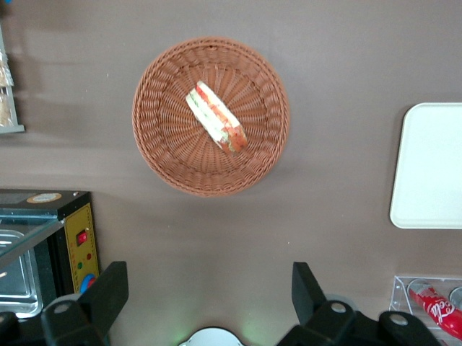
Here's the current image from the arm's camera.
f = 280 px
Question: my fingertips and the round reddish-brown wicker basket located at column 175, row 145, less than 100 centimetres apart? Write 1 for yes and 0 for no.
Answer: 1

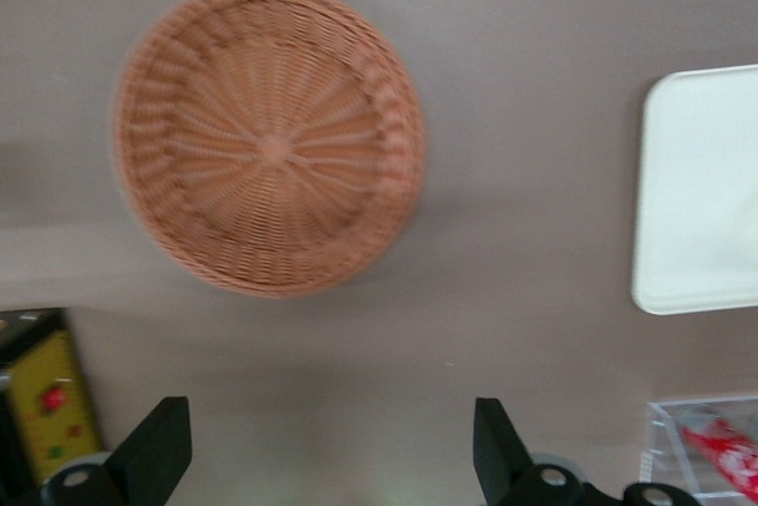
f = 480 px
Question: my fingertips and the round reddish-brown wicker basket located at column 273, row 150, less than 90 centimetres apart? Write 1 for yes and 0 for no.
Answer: 1

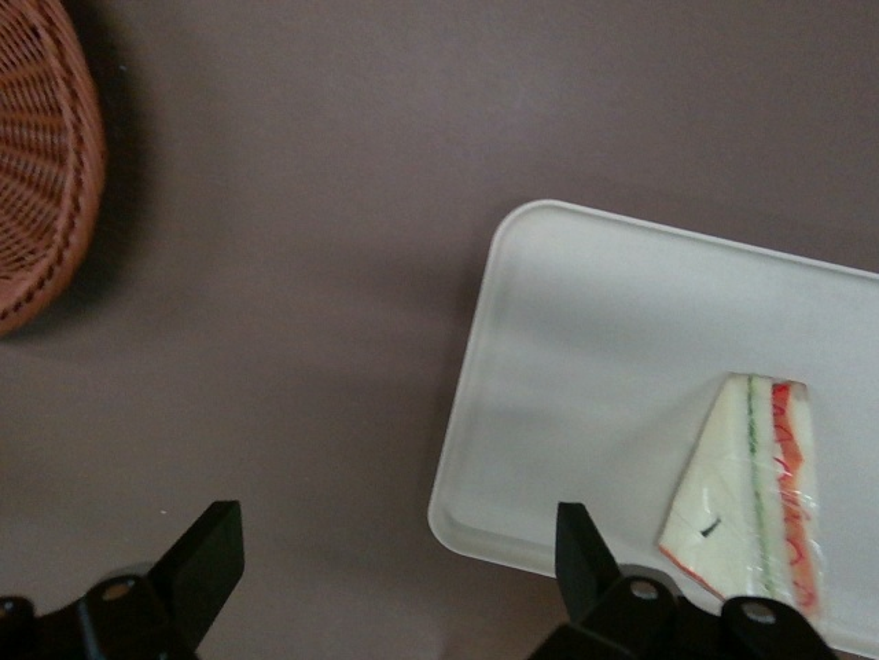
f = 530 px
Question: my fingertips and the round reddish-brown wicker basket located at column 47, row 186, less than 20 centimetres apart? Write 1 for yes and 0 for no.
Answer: 0

